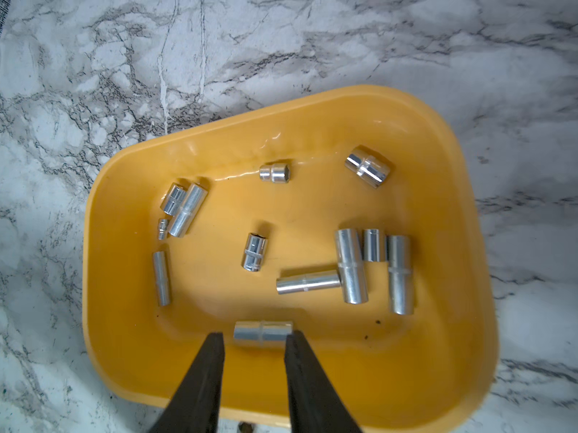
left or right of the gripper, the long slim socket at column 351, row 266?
right

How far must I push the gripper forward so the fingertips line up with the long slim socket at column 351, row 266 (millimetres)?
72

